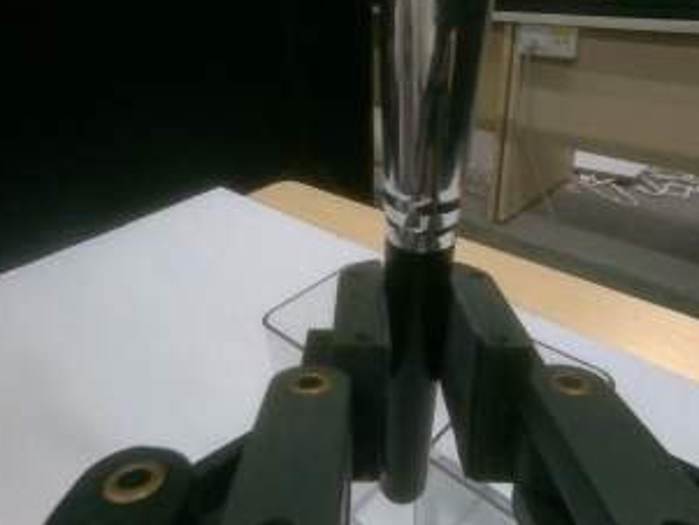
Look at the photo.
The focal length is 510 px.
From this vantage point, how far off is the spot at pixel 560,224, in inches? Maybe 71.2 in.
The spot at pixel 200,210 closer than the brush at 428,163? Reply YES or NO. NO.
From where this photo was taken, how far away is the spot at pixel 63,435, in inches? That's 11.8 in.
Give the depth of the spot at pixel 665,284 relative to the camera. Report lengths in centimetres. The spot at pixel 665,284 sits about 147.2 cm away.
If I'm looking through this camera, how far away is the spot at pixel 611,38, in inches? The spot at pixel 611,38 sits about 51.6 in away.
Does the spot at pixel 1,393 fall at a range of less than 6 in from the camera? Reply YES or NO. NO.
